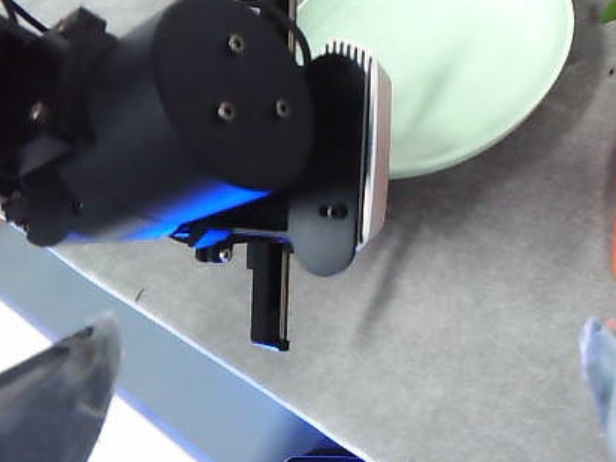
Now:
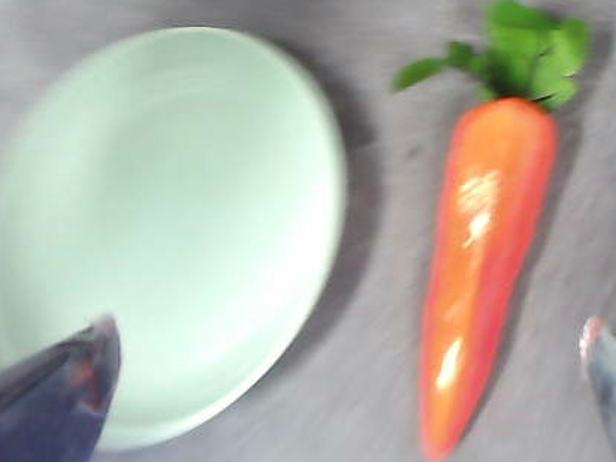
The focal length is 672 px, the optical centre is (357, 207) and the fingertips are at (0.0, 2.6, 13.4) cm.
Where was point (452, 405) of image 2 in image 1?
out of view
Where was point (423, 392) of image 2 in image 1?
[615, 236]
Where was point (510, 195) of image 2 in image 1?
out of view
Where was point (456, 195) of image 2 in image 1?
out of view
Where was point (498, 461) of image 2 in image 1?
out of view
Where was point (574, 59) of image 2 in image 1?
out of view
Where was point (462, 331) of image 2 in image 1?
out of view
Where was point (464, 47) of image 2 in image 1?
out of view
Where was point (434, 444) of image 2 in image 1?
out of view
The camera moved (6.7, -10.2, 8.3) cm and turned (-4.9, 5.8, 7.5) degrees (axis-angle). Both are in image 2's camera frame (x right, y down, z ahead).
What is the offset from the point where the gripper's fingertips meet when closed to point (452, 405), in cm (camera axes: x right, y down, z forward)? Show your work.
Match in image 1: out of view, so can't triangulate
Depth by eye ≈ 25.8 cm
Right of the camera = (x - centre x) × depth / focal length = (452 - 357) × 25.8 / 672 = 3.6 cm
Down from the camera = (y - centre y) × depth / focal length = (405 - 207) × 25.8 / 672 = 7.6 cm
Offset = (right, down, depth) - fingertips = (3.6, 7.6, 25.8) - (0.0, 2.6, 13.4) = (3.6, 5.0, 12.4) cm
If I closed now, would that point be between the fingertips? no
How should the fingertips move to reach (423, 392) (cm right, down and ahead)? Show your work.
Match in image 1: (615, 236)
Lens distortion: small
With the camera's turn undone = (615, 236) rotated by (4.9, -5.8, -7.5) degrees = (538, 150)
Parallax in y = 150 - 392 = -242 px
Pixels from centre = 150 - 207 = -57 px
Depth = (focal length × move down - pixels from centre × move ahead) / parallax = (672 × (-10.2) - (-57) × 8.3) / (-242) = (-6854.4 - (-473.1)) / (-242) = -6381.3 / (-242) = 26.4 cm
Right of the camera = (x - centre x) × depth / focal length = (423 - 357) × 26.4 / 672 = 2.6 cm
Down from the camera = (y - centre y) × depth / focal length = (392 - 207) × 26.4 / 672 = 7.3 cm
Offset = (right, down, depth) - fingertips = (2.6, 7.3, 26.4) - (0.0, 2.6, 13.4) = (2.6, 4.7, 13.0) cm
If I closed now, would that point be between the fingertips? no
